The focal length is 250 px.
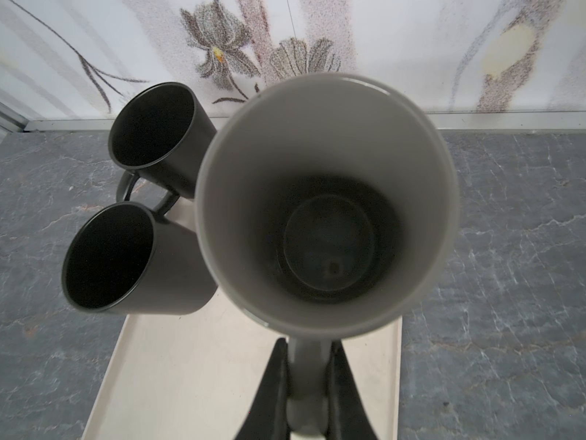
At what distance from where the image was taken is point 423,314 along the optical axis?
8.36 inches

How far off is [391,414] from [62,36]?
528 millimetres

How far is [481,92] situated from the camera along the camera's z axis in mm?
262

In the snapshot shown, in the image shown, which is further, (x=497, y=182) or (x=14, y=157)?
(x=14, y=157)

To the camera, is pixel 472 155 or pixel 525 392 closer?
pixel 525 392

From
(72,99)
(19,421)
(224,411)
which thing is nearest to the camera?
(224,411)

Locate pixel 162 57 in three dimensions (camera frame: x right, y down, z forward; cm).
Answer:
(-16.4, -19.4, 31.8)

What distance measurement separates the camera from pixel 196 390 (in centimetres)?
24.1

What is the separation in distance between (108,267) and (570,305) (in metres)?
0.386

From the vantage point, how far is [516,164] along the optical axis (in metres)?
0.230

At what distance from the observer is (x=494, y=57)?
0.228 meters

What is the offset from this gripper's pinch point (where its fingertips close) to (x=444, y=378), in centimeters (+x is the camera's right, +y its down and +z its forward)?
(11.6, 7.1, 9.9)

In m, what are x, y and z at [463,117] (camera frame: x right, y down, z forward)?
(0.199, -0.112, 0.275)

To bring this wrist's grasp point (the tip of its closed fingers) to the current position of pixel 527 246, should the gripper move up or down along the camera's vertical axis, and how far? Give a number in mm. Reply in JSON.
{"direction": "up", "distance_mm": 26}

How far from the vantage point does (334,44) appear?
10.02 inches

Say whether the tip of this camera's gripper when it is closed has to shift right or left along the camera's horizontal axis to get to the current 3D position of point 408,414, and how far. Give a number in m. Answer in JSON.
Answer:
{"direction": "right", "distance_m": 0.086}

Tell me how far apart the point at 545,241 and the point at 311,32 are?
0.936ft

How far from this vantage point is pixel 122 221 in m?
0.223

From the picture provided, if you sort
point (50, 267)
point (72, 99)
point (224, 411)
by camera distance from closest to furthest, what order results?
point (224, 411) < point (50, 267) < point (72, 99)

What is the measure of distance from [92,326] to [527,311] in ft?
1.416

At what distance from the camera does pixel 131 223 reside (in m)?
0.225

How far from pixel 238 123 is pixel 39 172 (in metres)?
0.519

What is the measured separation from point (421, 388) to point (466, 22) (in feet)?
0.978

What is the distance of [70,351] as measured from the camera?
0.971 ft

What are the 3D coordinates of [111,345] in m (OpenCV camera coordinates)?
(-0.194, 0.127, 0.284)

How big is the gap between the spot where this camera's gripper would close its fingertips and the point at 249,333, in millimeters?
164

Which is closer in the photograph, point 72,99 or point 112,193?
point 112,193
